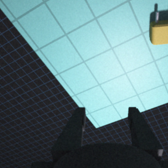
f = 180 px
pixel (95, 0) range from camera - 24.6 cm.
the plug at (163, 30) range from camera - 23.1 cm.
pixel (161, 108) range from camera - 123.7 cm.
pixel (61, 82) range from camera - 33.5 cm.
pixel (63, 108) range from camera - 135.6 cm.
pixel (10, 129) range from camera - 155.7 cm.
